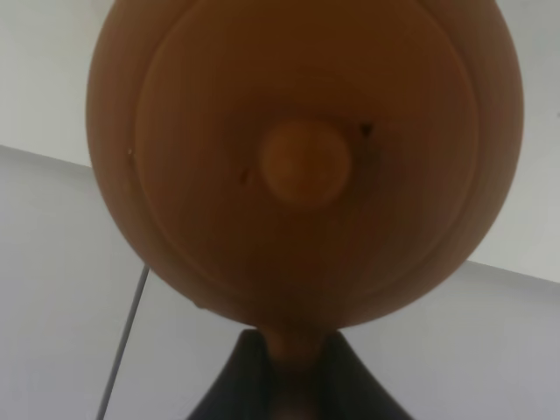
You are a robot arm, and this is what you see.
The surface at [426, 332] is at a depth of 44.9 cm.
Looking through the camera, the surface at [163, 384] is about 46.9 cm away.
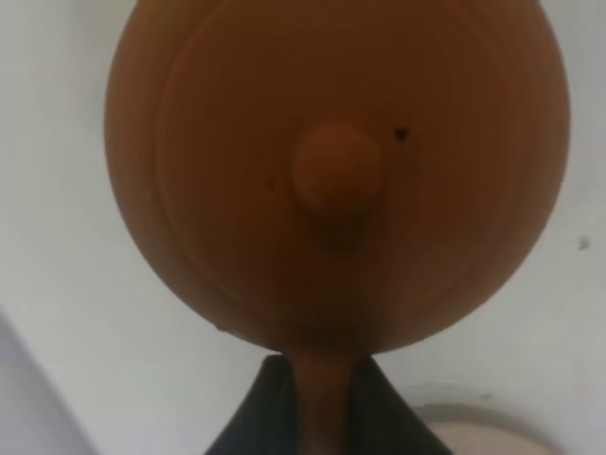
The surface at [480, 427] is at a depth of 30.6 cm.
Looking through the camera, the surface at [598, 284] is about 22.5 cm away.
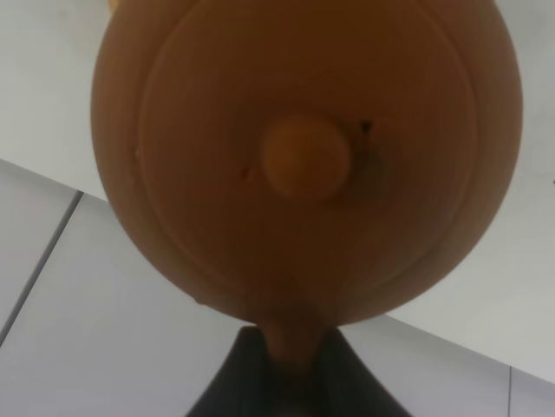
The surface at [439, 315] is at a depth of 41.6 cm.
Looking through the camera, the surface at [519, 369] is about 43.7 cm away.
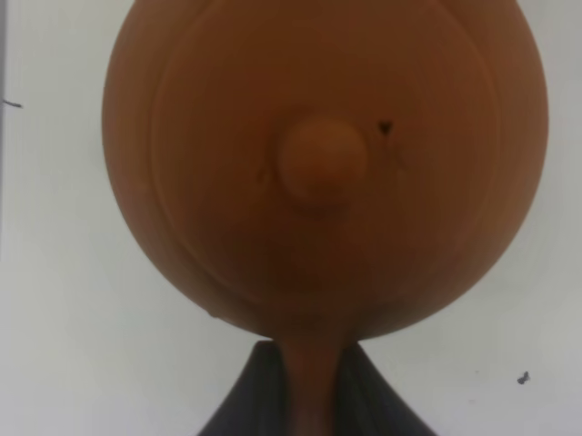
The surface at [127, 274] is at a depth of 27.8 cm.
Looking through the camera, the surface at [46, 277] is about 30.0 cm away.
